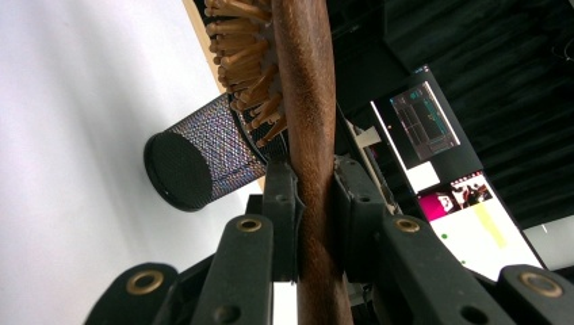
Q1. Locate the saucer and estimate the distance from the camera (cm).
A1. No saucer in view.

Q2. At which pixel can you see the cup, and how far away, in cm?
A2. (x=203, y=163), 23.5cm

Q3. Determine whether the handle at (x=312, y=203) is located at a distance greater than 20cm from the camera. True or false?
A3. False.

Q4. is the surface at (x=506, y=34) closer than 100cm to the camera
True or false?
A4. False.

